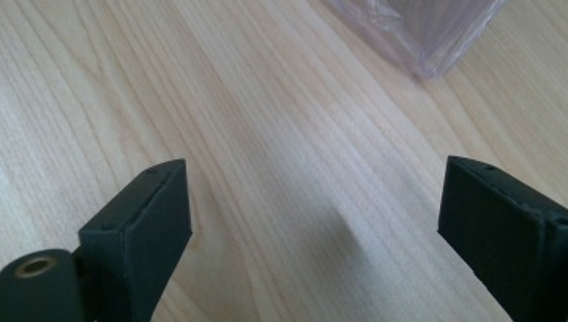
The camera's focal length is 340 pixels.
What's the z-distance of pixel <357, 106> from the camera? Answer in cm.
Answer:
14.1 cm
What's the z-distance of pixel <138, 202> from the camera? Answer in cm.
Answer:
6.9 cm
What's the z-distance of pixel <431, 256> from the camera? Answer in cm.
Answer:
13.1 cm
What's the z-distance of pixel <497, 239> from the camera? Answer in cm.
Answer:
7.4 cm
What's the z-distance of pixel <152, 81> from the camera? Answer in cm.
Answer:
12.4 cm
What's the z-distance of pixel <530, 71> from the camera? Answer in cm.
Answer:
17.0 cm
